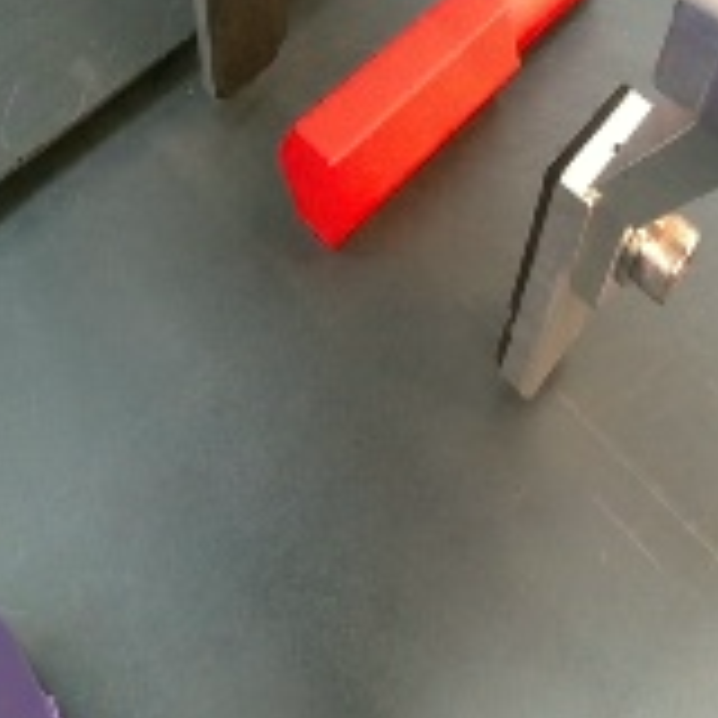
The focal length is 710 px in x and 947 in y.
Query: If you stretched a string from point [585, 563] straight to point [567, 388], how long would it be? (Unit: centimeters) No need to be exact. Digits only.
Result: 3
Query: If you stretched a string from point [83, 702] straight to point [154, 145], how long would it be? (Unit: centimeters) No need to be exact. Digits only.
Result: 10
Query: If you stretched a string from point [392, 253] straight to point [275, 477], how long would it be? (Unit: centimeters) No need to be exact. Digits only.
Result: 5
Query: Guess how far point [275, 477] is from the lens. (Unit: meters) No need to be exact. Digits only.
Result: 0.13
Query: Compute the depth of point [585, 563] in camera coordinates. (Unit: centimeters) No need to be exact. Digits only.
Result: 13
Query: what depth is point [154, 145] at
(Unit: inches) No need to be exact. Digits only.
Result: 7
